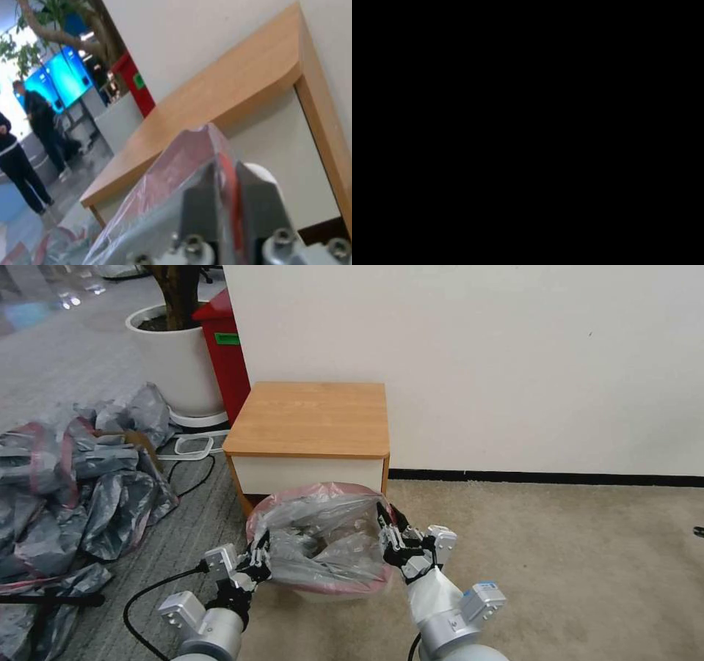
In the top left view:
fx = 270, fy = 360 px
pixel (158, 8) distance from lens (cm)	70.1
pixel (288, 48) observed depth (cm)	33.8
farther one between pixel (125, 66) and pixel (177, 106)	pixel (125, 66)
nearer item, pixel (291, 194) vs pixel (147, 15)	pixel (291, 194)
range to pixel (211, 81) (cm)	50.9
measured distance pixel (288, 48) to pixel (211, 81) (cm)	18.8
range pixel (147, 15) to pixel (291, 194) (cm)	52.0
